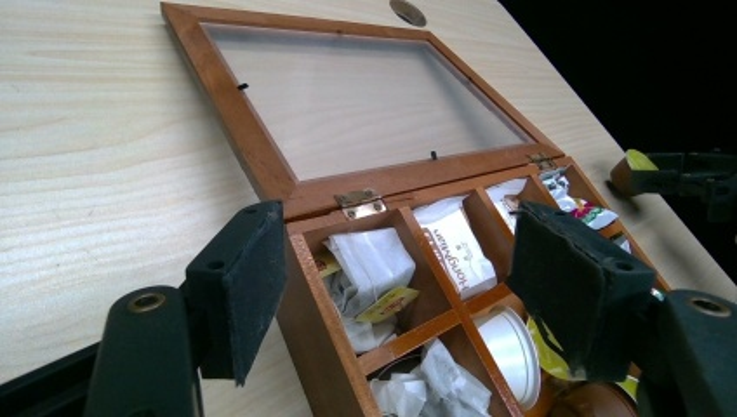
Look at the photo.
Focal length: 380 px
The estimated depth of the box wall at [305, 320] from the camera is 6.4 inches.
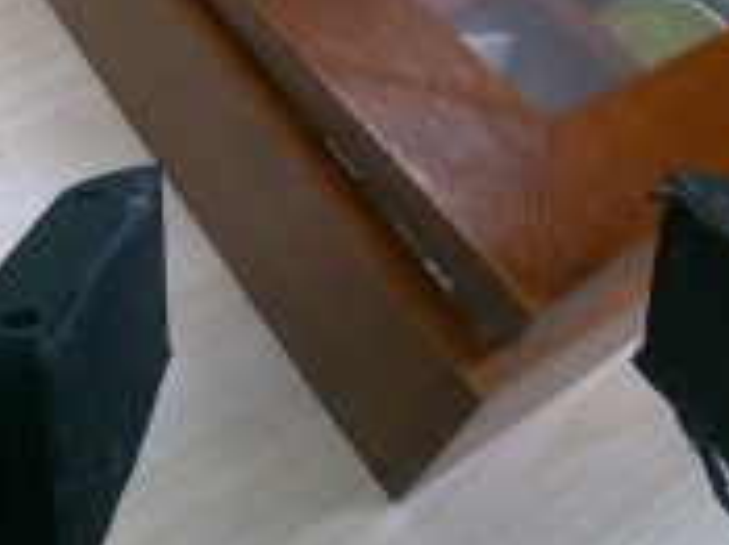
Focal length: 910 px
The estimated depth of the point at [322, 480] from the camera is 6.6 inches.
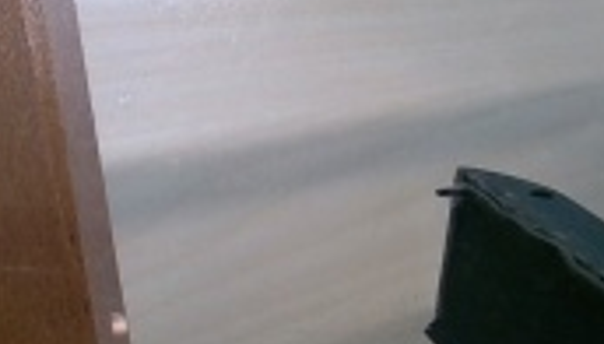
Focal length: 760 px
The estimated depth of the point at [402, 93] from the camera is 9.8 inches.
